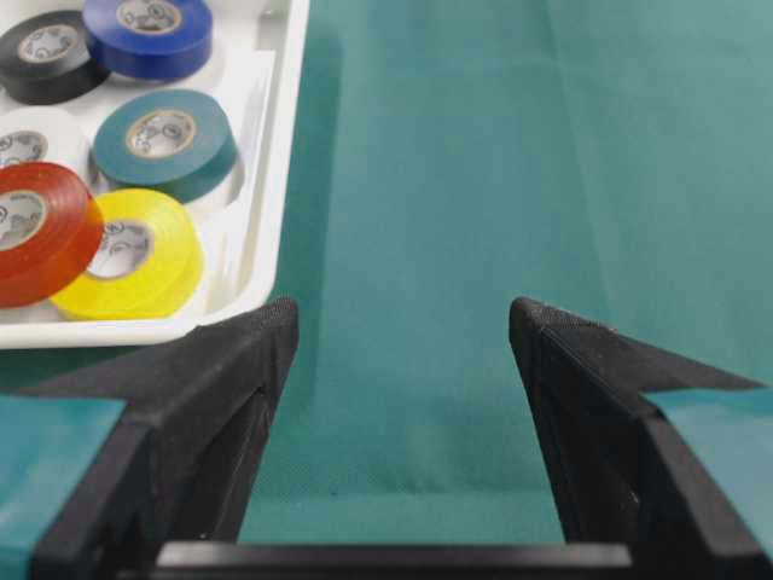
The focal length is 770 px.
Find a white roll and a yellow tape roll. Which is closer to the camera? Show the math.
White roll: at (36, 133), depth: about 41.4 cm
Yellow tape roll: at (146, 268), depth: about 35.4 cm
Comparison: 35.4 < 41.4
Closer: yellow tape roll
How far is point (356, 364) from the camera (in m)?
0.338
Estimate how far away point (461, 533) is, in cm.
29.1
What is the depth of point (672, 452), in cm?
8.8
